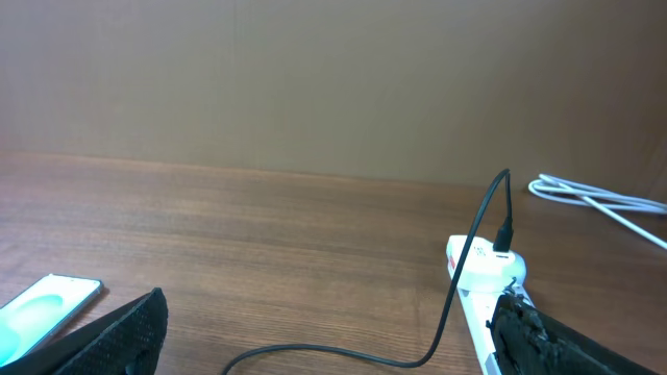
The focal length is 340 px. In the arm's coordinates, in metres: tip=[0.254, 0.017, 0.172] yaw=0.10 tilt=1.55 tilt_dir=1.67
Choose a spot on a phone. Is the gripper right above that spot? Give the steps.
Phone: at (38, 313)
Where the gripper would land: below the image
Gap right in the image ≈ -0.263 m
Gap up in the image ≈ 0.155 m
Image right, in the arm's axes = (cos(yaw), sin(yaw)) = (cos(0.10), sin(0.10)) = (0.995, 0.100)
Image up, in the arm's axes = (-sin(yaw), cos(yaw)) = (-0.100, 0.995)
Move = gap right · image right + gap up · image up = -0.263 · (0.995, 0.100) + 0.155 · (-0.100, 0.995) = (-0.277, 0.128) m
New position = tip + move = (0.254, 0.017) + (-0.277, 0.128) = (-0.023, 0.145) m
Distance to move = √((-0.277)² + 0.128²) = 0.305 m
Lined up (within 0.02 m)? 0.305 ≥ 0.02, so no
